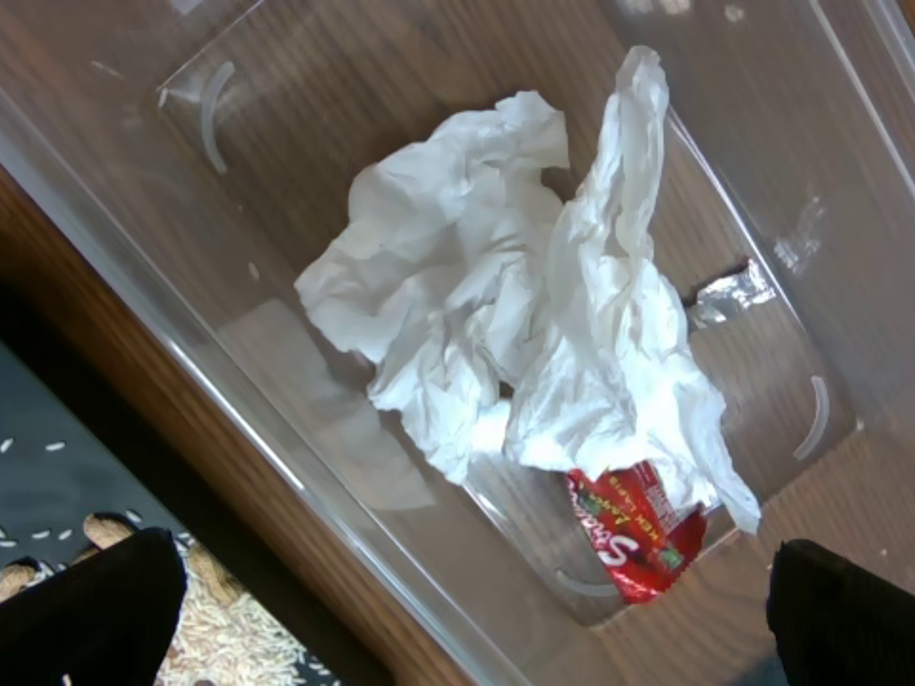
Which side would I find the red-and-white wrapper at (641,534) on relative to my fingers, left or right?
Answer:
right
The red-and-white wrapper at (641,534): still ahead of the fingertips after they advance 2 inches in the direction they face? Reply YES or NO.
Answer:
YES
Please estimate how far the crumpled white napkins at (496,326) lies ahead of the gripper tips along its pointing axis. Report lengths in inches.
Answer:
about 4.5 inches
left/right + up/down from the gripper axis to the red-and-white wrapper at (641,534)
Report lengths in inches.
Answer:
right 2.3 inches and down 3.4 inches
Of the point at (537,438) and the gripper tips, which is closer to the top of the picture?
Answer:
the point at (537,438)
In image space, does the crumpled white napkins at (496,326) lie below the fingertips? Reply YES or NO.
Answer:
NO
